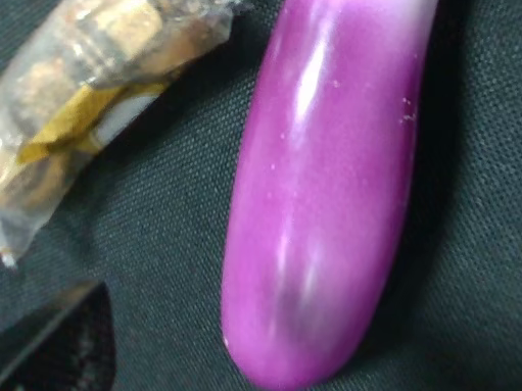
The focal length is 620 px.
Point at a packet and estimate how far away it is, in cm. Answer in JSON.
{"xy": [148, 9], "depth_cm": 17.0}
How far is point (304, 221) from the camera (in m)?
0.16
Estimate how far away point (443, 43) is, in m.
0.18
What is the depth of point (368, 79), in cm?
15.3
